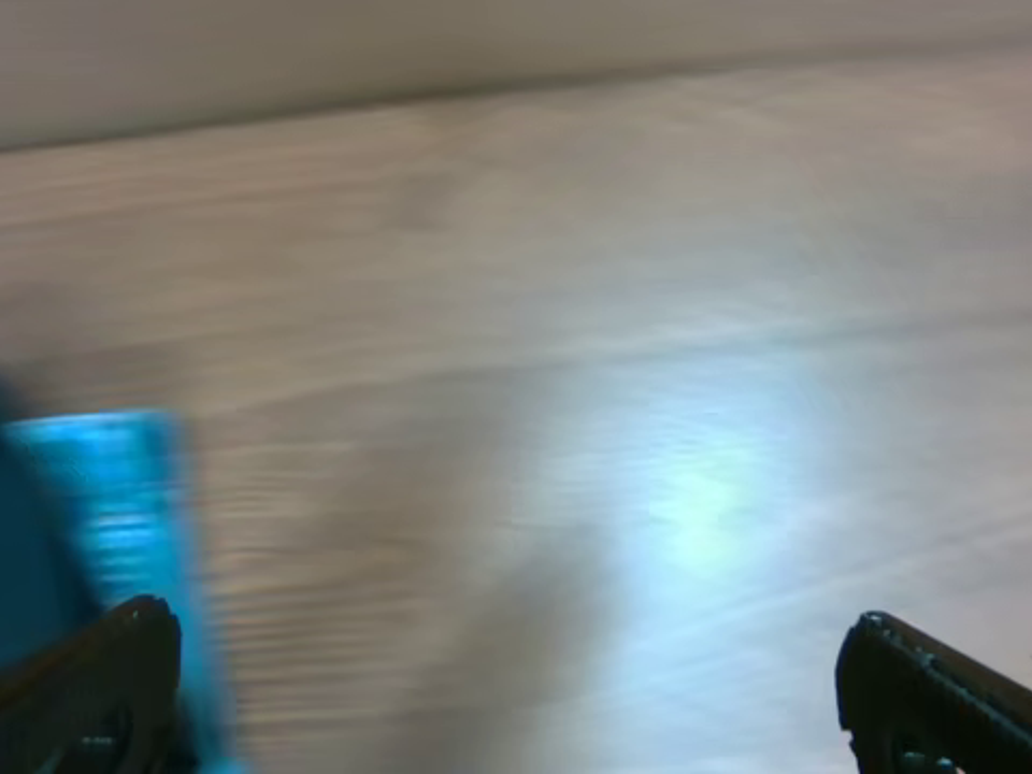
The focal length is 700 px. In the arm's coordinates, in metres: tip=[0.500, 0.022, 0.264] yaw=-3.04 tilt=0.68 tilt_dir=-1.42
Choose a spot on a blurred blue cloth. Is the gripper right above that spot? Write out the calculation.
Blurred blue cloth: at (106, 536)
Where the gripper would land: (531, 570)
Gap right in the image ≈ -0.197 m
Gap up in the image ≈ 0.014 m
Image right, in the arm's axes = (cos(yaw), sin(yaw)) = (cos(-3.04), sin(-3.04)) = (-0.995, -0.101)
Image up, in the arm's axes = (-sin(yaw), cos(yaw)) = (0.101, -0.995)
Move = gap right × image right + gap up × image up = -0.197 × (-0.995, -0.101) + 0.014 × (0.101, -0.995) = (0.197, 0.006) m
Goal = tip + move = (0.500, 0.022) + (0.197, 0.006) = (0.697, 0.028) m
Distance to move = √(0.197² + 0.006²) = 0.197 m
Lined up (within 0.02 m)? 0.197 ≥ 0.02, so no
